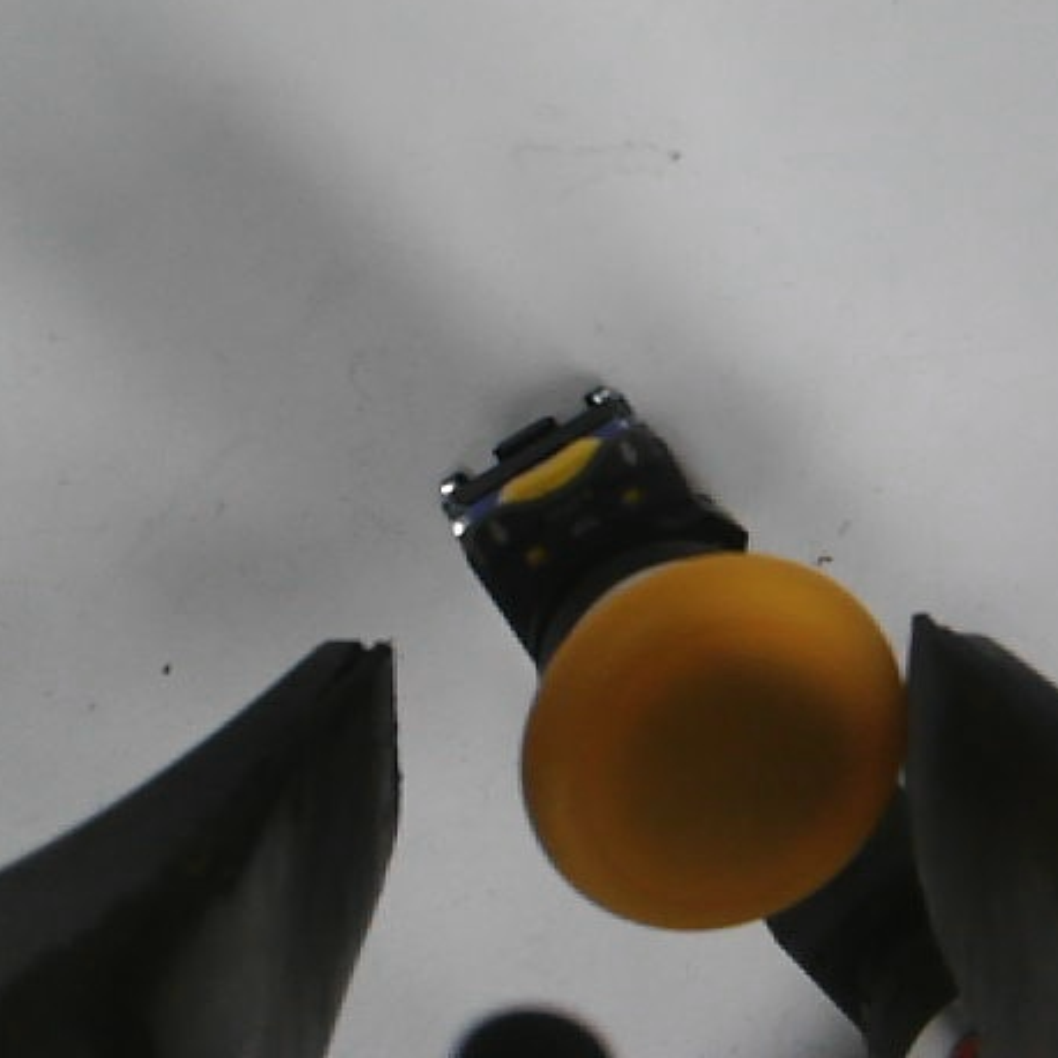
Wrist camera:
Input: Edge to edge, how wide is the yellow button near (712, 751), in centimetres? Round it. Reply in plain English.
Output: The physical width of the yellow button near (712, 751) comes out to 4 centimetres.
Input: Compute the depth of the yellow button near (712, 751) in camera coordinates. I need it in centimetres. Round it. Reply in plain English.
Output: Measured from the camera, the yellow button near (712, 751) is 11 centimetres away.
